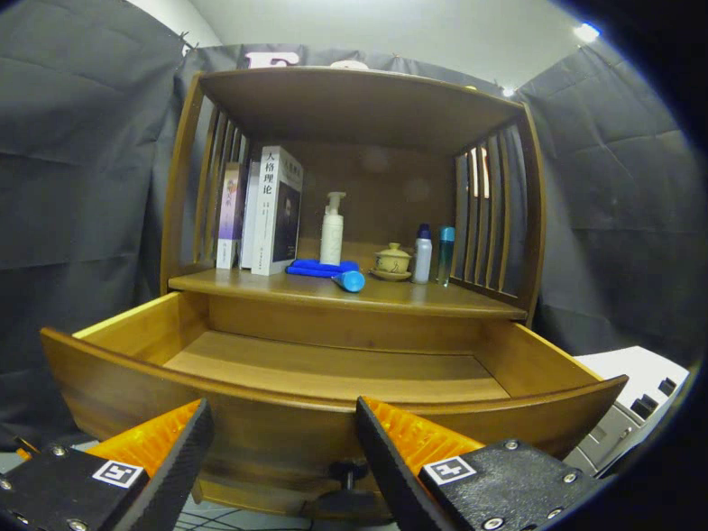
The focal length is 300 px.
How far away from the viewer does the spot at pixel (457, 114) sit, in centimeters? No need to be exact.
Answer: 46
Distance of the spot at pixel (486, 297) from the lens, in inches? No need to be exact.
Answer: 20
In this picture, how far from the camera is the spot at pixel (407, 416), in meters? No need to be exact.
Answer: 0.12
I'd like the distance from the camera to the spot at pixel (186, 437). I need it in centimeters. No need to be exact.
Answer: 8
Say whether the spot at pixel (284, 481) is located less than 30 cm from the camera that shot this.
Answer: yes
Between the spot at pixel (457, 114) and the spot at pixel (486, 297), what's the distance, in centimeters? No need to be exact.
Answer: 38
